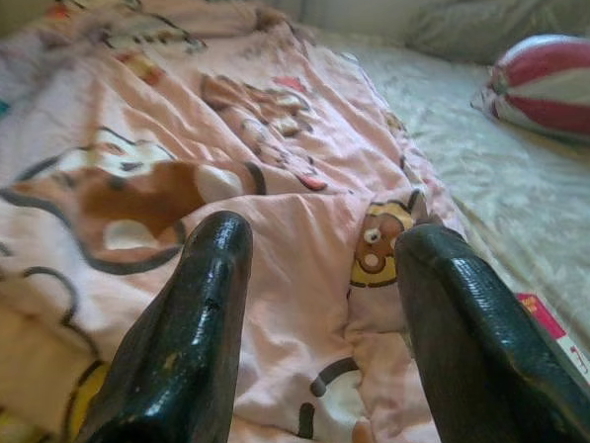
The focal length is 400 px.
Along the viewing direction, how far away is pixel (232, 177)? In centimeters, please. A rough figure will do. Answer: around 36cm
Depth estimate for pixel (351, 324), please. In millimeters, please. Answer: around 325mm
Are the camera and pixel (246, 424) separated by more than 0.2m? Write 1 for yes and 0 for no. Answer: 1
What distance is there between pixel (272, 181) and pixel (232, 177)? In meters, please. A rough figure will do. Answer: around 0.04m
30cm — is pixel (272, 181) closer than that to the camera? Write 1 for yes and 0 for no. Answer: 0
